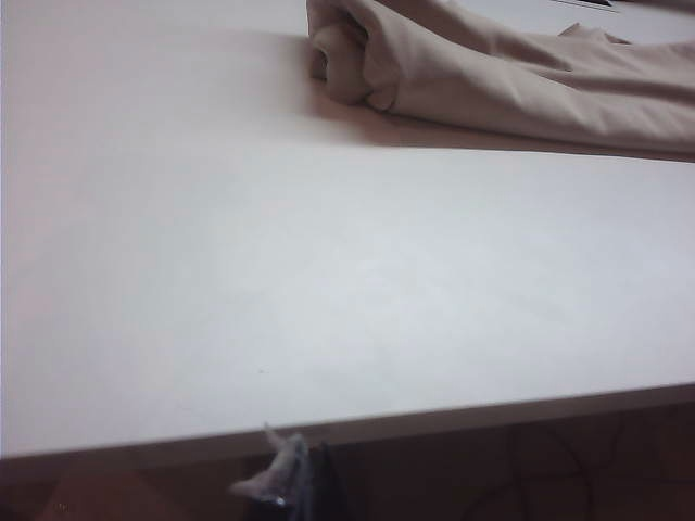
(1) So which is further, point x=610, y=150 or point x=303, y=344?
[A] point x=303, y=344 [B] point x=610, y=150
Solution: B
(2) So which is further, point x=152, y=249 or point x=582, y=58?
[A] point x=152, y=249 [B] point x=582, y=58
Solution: B
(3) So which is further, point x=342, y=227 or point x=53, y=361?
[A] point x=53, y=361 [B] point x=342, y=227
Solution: B
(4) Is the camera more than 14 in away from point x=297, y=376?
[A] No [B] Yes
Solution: A
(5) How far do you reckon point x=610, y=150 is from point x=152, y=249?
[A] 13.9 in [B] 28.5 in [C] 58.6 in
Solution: A
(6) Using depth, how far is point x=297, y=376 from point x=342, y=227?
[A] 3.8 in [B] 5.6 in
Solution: A
